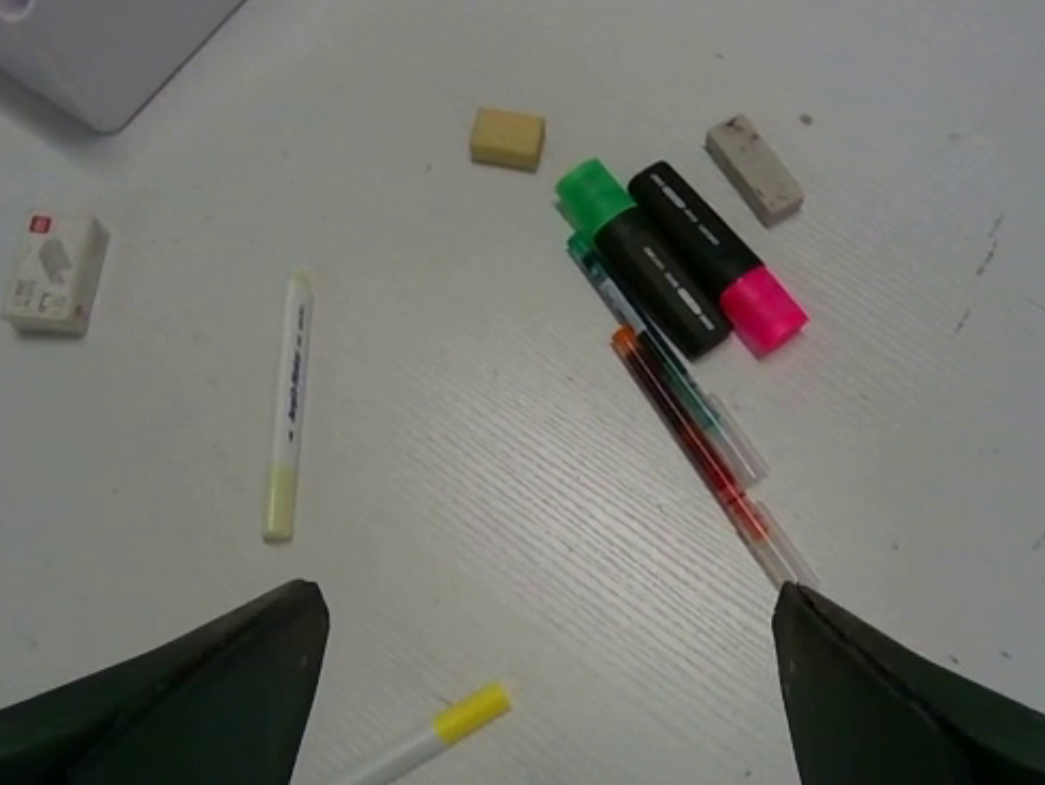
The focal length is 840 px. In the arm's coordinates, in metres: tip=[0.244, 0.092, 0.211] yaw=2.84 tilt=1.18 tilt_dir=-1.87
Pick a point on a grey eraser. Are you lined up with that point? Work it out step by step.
Grey eraser: pixel (738, 148)
Going straight down, the gripper lands at: (564, 692)
Gap right in the image ≈ 0.078 m
Gap up in the image ≈ 0.251 m
Image right, in the arm's axes = (cos(yaw), sin(yaw)) = (cos(2.84), sin(2.84)) = (-0.955, 0.297)
Image up, in the arm's axes = (-sin(yaw), cos(yaw)) = (-0.297, -0.955)
Move = gap right × image right + gap up × image up = 0.078 × (-0.955, 0.297) + 0.251 × (-0.297, -0.955) = (-0.149, -0.217) m
Goal = tip + move = (0.244, 0.092) + (-0.149, -0.217) = (0.095, -0.125) m
Length of the move = √((-0.149)² + (-0.217)²) = 0.263 m
Lined up (within 0.02 m)? 0.263 ≥ 0.02, so no
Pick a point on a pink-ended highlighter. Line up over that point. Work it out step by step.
Pink-ended highlighter: pixel (727, 270)
Going straight down, the gripper lands at: (564, 692)
Gap right in the image ≈ 0.070 m
Gap up in the image ≈ 0.183 m
Image right, in the arm's axes = (cos(yaw), sin(yaw)) = (cos(2.84), sin(2.84)) = (-0.955, 0.297)
Image up, in the arm's axes = (-sin(yaw), cos(yaw)) = (-0.297, -0.955)
Move = gap right × image right + gap up × image up = 0.070 × (-0.955, 0.297) + 0.183 × (-0.297, -0.955) = (-0.121, -0.154) m
Goal = tip + move = (0.244, 0.092) + (-0.121, -0.154) = (0.123, -0.062) m
Length of the move = √((-0.121)² + (-0.154)²) = 0.196 m
Lined up already (within 0.02 m)? 0.196 ≥ 0.02, so no
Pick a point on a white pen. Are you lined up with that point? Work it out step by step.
White pen: pixel (281, 480)
Going straight down, the gripper lands at: (564, 692)
Gap right in the image ≈ -0.122 m
Gap up in the image ≈ 0.087 m
Image right, in the arm's axes = (cos(yaw), sin(yaw)) = (cos(2.84), sin(2.84)) = (-0.955, 0.297)
Image up, in the arm's axes = (-sin(yaw), cos(yaw)) = (-0.297, -0.955)
Move = gap right × image right + gap up × image up = -0.122 × (-0.955, 0.297) + 0.087 × (-0.297, -0.955) = (0.091, -0.119) m
Goal = tip + move = (0.244, 0.092) + (0.091, -0.119) = (0.335, -0.027) m
Length of the move = √(0.091² + (-0.119)²) = 0.150 m
Lined up (within 0.02 m)? 0.150 ≥ 0.02, so no
